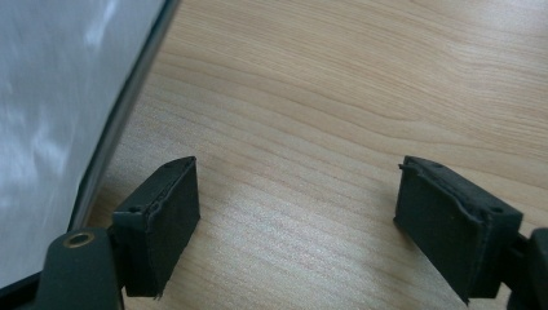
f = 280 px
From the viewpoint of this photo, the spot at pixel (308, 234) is 0.10m away.
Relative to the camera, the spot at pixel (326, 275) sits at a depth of 0.09m.
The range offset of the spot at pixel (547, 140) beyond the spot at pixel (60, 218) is 0.03m.
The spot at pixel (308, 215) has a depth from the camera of 0.10m.
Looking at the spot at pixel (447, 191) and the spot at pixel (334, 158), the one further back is the spot at pixel (334, 158).
